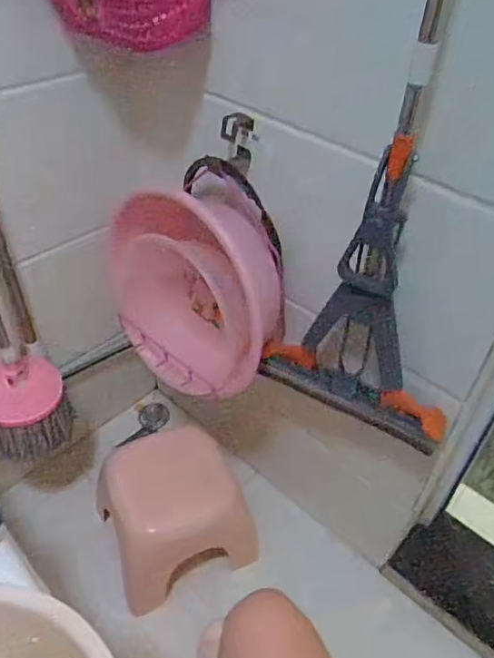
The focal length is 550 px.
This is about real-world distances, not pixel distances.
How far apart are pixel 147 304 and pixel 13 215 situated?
342 mm

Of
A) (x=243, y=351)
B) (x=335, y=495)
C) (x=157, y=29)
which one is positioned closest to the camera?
(x=157, y=29)

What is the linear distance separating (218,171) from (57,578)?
84.9 centimetres

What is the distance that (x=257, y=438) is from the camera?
1285 millimetres

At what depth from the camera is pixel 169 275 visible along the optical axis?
1.050 meters

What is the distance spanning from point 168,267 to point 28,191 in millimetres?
348

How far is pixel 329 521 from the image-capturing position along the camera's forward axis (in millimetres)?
1245

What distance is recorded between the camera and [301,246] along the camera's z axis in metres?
0.889

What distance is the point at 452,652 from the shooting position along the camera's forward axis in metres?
1.107

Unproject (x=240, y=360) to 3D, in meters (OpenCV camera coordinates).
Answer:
(-0.011, 0.051, 0.892)

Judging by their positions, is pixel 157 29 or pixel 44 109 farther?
pixel 44 109

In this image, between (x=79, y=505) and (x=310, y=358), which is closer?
(x=310, y=358)

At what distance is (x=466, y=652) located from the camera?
109.7cm

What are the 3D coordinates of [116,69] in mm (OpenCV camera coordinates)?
(-248, -494, 1046)

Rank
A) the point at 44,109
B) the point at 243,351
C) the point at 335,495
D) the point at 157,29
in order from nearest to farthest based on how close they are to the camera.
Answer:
the point at 157,29
the point at 243,351
the point at 44,109
the point at 335,495

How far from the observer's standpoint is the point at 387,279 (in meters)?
0.757

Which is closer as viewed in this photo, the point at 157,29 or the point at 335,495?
the point at 157,29

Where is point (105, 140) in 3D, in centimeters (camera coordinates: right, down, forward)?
(-29.2, -39.1, 113.9)

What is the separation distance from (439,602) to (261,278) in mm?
767

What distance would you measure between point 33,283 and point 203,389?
468 mm

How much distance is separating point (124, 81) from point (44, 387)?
2.071 ft

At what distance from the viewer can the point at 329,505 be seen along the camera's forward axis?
4.037ft

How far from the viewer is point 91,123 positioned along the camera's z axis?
1.105 m
